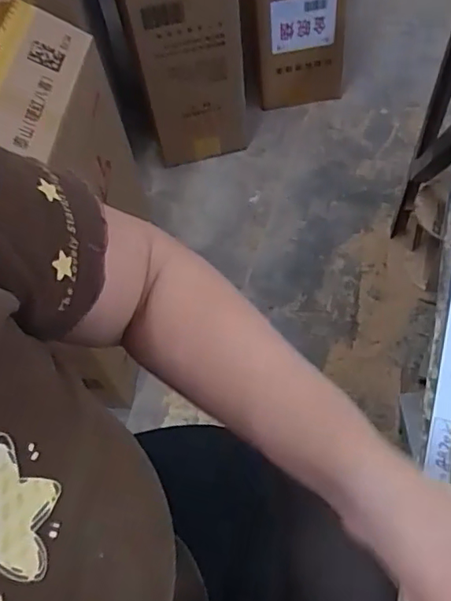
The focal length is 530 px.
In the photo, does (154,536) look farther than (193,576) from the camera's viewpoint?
No

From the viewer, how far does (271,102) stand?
1640 mm

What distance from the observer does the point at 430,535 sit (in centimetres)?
24.3

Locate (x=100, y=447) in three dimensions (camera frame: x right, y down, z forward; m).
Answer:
(-0.051, 0.061, 0.228)

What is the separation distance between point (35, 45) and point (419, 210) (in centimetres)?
79.5

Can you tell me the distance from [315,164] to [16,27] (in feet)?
3.015

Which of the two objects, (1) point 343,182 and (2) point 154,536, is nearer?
(2) point 154,536

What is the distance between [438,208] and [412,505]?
0.962 meters

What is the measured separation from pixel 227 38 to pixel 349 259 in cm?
60.7

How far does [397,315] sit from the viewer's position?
4.024ft

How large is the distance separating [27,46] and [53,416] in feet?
2.708

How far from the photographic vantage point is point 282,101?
5.371 feet

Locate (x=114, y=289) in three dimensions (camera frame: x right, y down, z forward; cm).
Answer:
(-6.0, -0.7, 29.5)

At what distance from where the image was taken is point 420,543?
0.794ft

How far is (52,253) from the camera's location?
0.249 m

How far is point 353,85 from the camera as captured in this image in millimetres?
1600

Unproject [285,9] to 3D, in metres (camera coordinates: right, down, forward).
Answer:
(0.162, -0.782, 1.388)

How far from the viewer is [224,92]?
4.475ft

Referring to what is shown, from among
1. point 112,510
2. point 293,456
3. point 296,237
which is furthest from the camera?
point 296,237

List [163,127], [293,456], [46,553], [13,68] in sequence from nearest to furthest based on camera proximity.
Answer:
1. [46,553]
2. [293,456]
3. [13,68]
4. [163,127]

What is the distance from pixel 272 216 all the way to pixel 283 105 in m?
0.454

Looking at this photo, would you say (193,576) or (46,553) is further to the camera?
(193,576)

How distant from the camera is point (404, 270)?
1.264 meters
